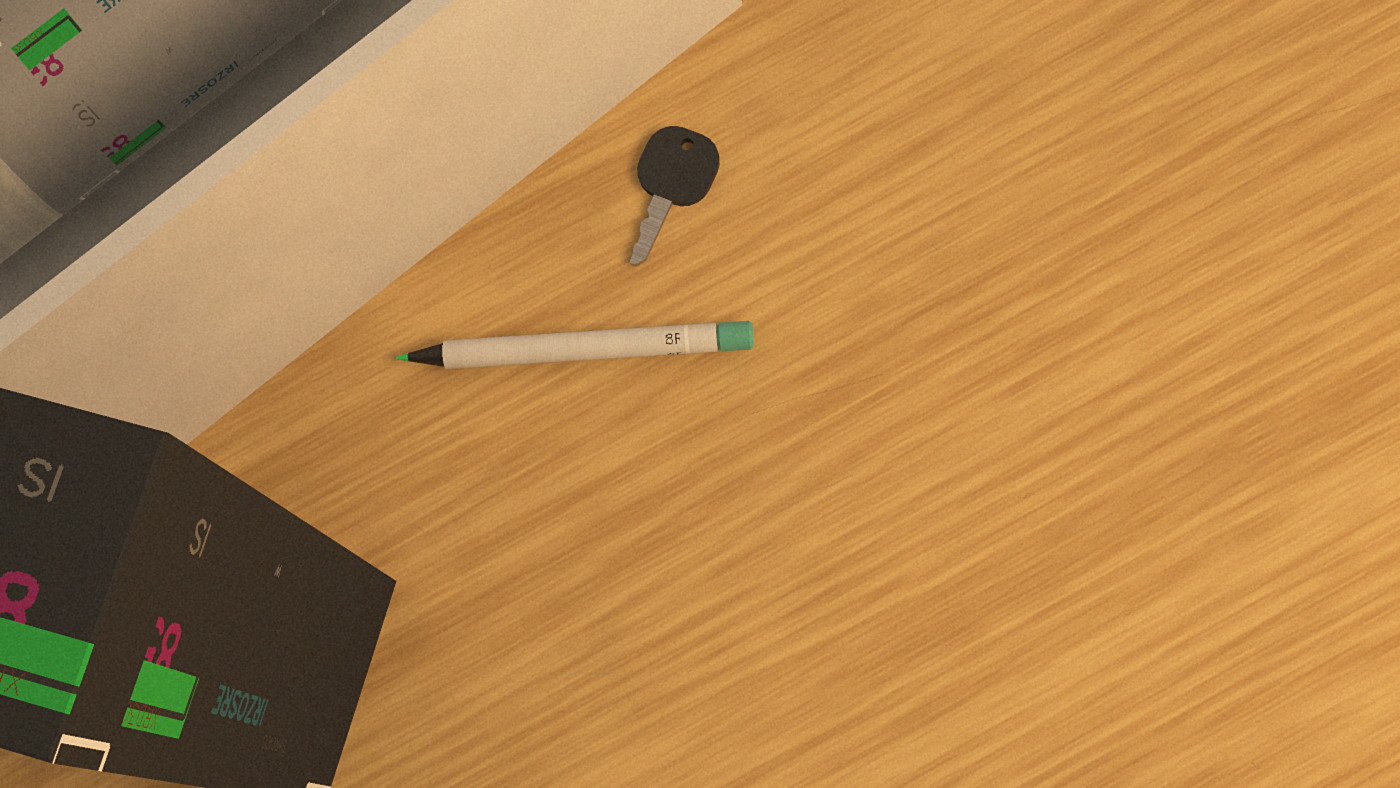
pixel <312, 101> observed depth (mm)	489
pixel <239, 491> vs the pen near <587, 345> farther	pen near <587, 345>
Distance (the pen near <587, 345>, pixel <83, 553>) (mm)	221
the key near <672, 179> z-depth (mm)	599
